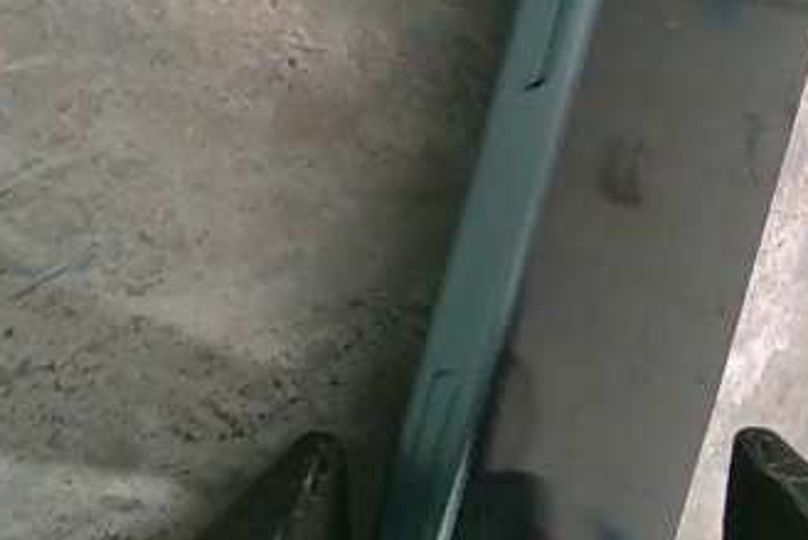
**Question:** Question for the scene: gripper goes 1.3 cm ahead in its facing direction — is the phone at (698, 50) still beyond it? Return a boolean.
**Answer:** true

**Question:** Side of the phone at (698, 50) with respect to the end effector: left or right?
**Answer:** right

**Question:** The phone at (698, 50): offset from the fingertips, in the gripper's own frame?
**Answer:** 1.8 cm to the right; 3.4 cm up; 3.2 cm forward

